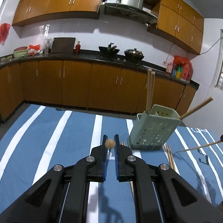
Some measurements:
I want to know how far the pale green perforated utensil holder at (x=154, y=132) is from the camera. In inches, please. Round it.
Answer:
Looks like 11in.
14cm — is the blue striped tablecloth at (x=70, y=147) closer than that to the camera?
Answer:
no
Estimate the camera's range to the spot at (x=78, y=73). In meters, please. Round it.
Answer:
It's about 1.24m away.
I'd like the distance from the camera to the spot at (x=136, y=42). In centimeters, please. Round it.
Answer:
Roughly 155cm from the viewpoint.
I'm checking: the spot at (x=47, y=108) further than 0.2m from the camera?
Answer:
yes
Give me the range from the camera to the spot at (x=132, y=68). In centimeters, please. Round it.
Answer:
That's 129cm.
